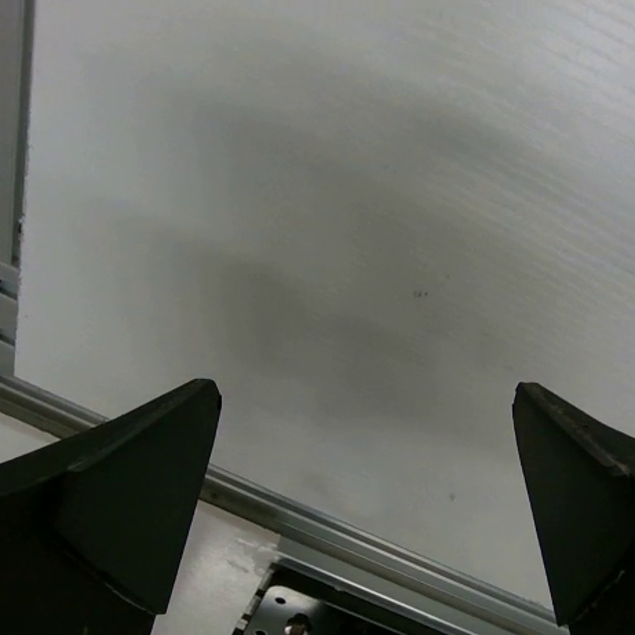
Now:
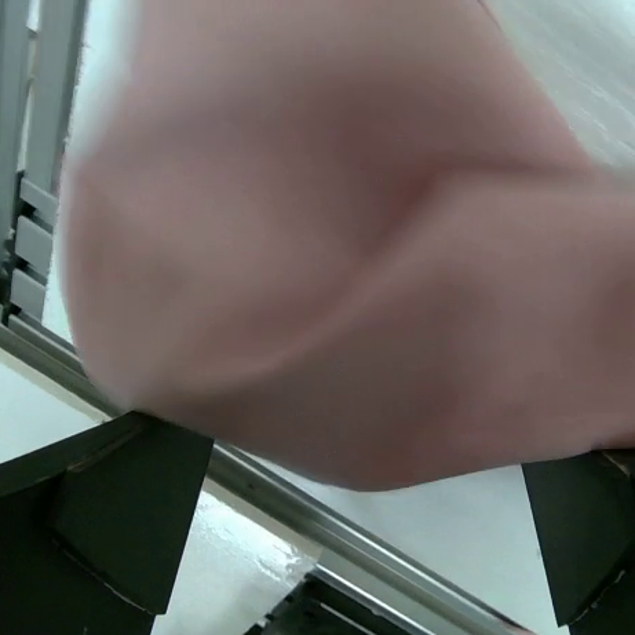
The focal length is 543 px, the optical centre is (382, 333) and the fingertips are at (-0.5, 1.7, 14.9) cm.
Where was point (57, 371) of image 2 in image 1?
[33, 420]
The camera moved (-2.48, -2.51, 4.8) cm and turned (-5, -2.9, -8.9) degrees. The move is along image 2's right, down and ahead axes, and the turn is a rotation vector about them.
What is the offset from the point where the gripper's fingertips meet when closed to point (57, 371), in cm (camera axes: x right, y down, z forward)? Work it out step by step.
In image 1: (33, 420)
Lens distortion: small
Corrected for the turn = (33, 420) rotated by (5, 2.9, 8.9) degrees = (67, 319)
Shift in y = 319 - 371 = -52 px
Pixels from centre = 319 - 333 = -14 px
Depth = (focal length × move down - pixels from centre × move ahead) / shift = (543 × (-2.51) - (-14) × 4.8) / (-52) = (-1362.93 - (-67.2)) / (-52) = -1295.73 / (-52) = 24.9 cm
Right of the camera ≈ -15.1 cm
Down from the camera ≈ 1.8 cm
From the fingertips = (right, down, depth) - fingertips = (-15.1, 1.8, 24.9) - (-0.5, 1.7, 14.9) = (-14.6, 0.1, 10.0) cm
Would the fingertips close on that exact spot? no
